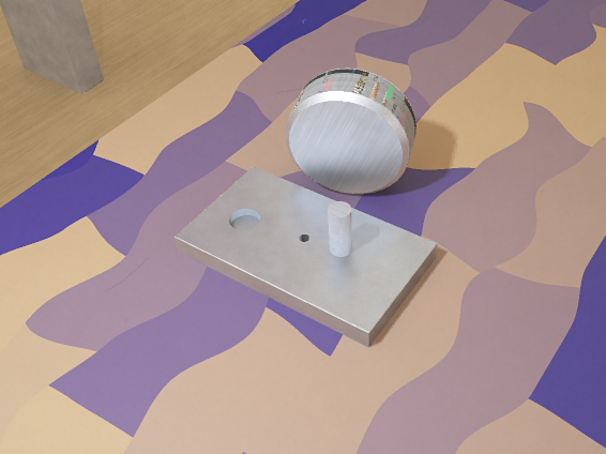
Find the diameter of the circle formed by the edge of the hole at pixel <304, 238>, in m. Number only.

0.007

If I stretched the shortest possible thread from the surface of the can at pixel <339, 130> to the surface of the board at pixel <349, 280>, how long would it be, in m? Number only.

0.010

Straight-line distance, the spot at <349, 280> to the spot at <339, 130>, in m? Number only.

0.101

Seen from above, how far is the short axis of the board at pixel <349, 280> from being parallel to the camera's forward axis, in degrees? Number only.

35

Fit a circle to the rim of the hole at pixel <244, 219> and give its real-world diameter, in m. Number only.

0.020

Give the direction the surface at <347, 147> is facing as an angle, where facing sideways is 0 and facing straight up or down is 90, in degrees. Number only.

0

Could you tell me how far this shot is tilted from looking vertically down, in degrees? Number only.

46

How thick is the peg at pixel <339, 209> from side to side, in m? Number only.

0.014

